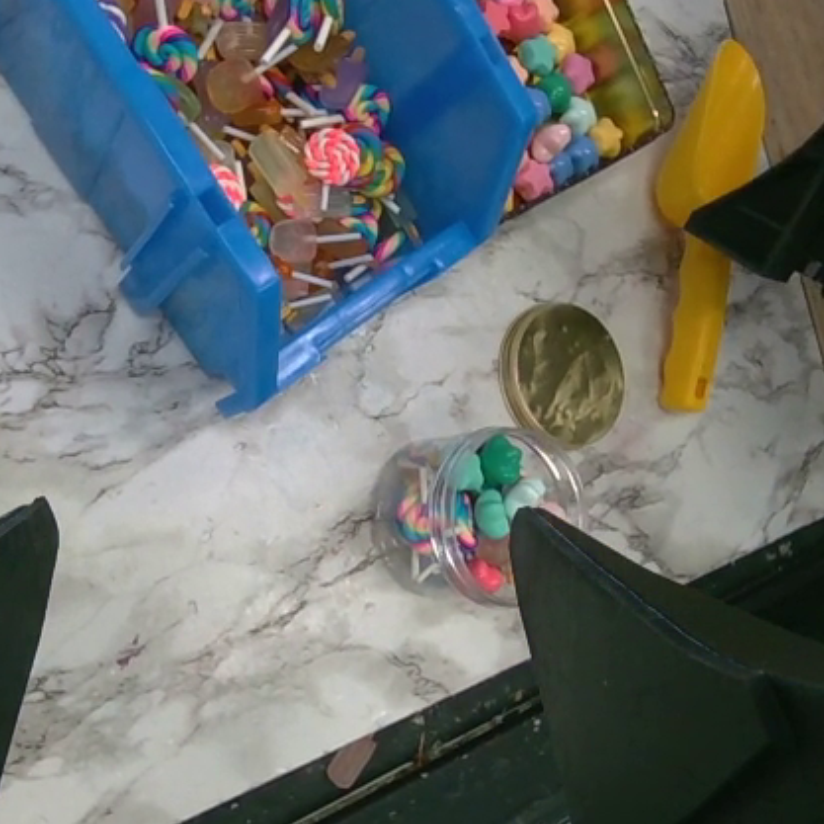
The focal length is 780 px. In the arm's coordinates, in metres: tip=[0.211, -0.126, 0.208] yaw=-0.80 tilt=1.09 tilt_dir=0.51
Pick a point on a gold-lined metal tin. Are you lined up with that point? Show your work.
Gold-lined metal tin: pixel (562, 378)
Spot straight below the gripper: (94, 537)
Error right in the picture ≈ 0.252 m
Error up in the picture ≈ 0.089 m
Picture right, in the arm's axes = (cos(yaw), sin(yaw)) = (cos(-0.80), sin(-0.80)) = (0.697, -0.717)
Picture up, in the arm's axes = (-sin(yaw), cos(yaw)) = (0.717, 0.697)
Move = error right × picture right + error up × picture up = 0.252 × (0.697, -0.717) + 0.089 × (0.717, 0.697) = (0.239, -0.119) m
New position = tip + move = (0.211, -0.126) + (0.239, -0.119) = (0.450, -0.245) m
Distance to move = √(0.239² + (-0.119)²) = 0.267 m
Lined up (within 0.02 m)? 0.267 ≥ 0.02, so no
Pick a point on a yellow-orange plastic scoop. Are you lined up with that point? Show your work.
Yellow-orange plastic scoop: pixel (712, 159)
Spot straight below the gripper: (94, 537)
Error right in the picture ≈ 0.348 m
Error up in the picture ≈ 0.226 m
Picture right, in the arm's axes = (cos(yaw), sin(yaw)) = (cos(-0.80), sin(-0.80)) = (0.697, -0.717)
Picture up, in the arm's axes = (-sin(yaw), cos(yaw)) = (0.717, 0.697)
Move = error right × picture right + error up × picture up = 0.348 × (0.697, -0.717) + 0.226 × (0.717, 0.697) = (0.405, -0.092) m
New position = tip + move = (0.211, -0.126) + (0.405, -0.092) = (0.616, -0.218) m
Distance to move = √(0.405² + (-0.092)²) = 0.415 m
Lined up (within 0.02 m)? 0.415 ≥ 0.02, so no
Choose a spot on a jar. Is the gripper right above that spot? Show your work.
Jar: pixel (453, 494)
Spot straight below the gripper: (94, 537)
Error right in the picture ≈ 0.145 m
Error up in the picture ≈ 0.018 m
Picture right, in the arm's axes = (cos(yaw), sin(yaw)) = (cos(-0.80), sin(-0.80)) = (0.697, -0.717)
Picture up, in the arm's axes = (-sin(yaw), cos(yaw)) = (0.717, 0.697)
Move = error right × picture right + error up × picture up = 0.145 × (0.697, -0.717) + 0.018 × (0.717, 0.697) = (0.114, -0.091) m
New position = tip + move = (0.211, -0.126) + (0.114, -0.091) = (0.325, -0.217) m
Distance to move = √(0.114² + (-0.091)²) = 0.146 m
Lined up (within 0.02 m)? 0.146 ≥ 0.02, so no
